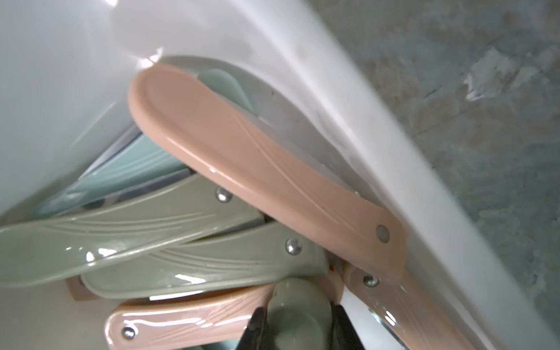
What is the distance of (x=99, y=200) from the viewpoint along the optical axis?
93mm

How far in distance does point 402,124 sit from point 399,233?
1.47 inches

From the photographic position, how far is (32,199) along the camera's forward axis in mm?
100

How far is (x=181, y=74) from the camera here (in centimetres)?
8.0

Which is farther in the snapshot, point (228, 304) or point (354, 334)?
point (228, 304)

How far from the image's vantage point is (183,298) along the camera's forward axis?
0.332ft

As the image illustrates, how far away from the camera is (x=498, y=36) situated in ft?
0.260

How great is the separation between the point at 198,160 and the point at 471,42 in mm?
97

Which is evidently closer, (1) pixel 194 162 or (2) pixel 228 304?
(1) pixel 194 162

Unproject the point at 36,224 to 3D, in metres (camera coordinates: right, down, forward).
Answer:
(-0.086, 0.016, 0.092)

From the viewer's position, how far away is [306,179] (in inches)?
3.19

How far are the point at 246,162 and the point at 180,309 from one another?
66mm

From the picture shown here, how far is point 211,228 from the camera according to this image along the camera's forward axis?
8.9 cm

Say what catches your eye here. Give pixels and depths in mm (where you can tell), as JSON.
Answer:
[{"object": "white storage box", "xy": [51, 56]}, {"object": "sage-green fruit knife", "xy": [298, 338], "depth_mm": 80}]

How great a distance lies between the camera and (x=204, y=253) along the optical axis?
0.094m

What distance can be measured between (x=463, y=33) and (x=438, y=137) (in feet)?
0.108

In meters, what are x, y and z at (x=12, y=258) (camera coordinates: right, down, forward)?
(-0.096, 0.028, 0.093)
